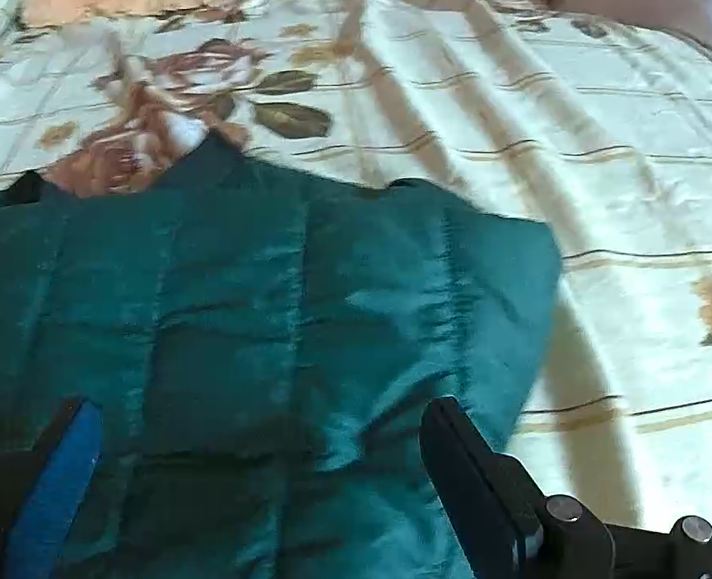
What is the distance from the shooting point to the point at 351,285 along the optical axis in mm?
179

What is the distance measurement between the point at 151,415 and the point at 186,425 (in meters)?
0.013

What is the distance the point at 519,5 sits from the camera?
64.4 centimetres

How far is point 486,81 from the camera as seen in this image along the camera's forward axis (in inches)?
15.50

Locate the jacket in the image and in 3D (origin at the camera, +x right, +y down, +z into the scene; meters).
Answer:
[165,330], at (-0.066, 0.015, 0.168)

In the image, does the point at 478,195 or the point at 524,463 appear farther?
the point at 478,195

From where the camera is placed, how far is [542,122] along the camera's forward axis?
0.357 metres

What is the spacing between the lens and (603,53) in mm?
450

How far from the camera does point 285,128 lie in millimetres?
365

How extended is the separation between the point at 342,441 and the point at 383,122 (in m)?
0.272

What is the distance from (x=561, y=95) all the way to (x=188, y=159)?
0.305 metres

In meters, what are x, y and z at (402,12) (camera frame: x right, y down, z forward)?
(0.064, -0.303, 0.505)

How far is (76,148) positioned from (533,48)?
0.437 m

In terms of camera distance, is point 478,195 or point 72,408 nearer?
point 72,408

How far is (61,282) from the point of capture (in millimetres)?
180

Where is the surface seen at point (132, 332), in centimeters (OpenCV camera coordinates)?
(-7.8, 1.6, 16.7)

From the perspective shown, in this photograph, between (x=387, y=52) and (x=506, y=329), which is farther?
(x=387, y=52)

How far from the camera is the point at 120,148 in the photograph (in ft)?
1.191
